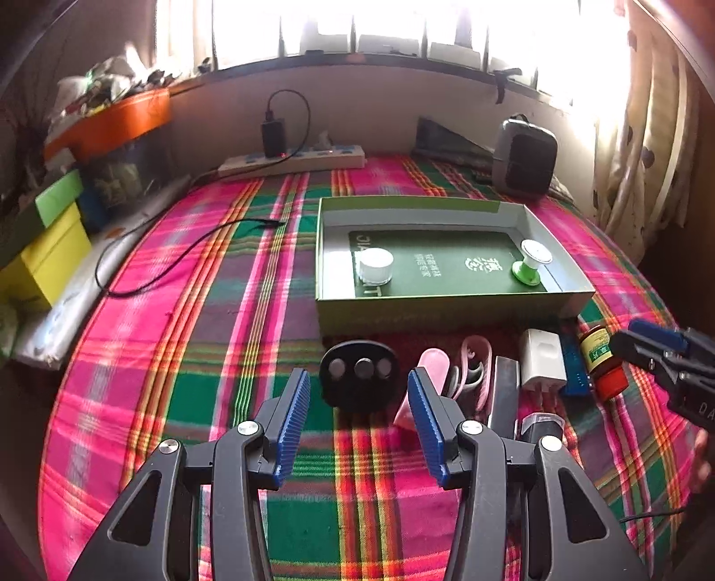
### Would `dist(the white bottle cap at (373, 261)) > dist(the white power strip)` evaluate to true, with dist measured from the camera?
no

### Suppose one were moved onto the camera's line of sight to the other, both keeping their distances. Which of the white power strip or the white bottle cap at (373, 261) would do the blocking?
the white bottle cap

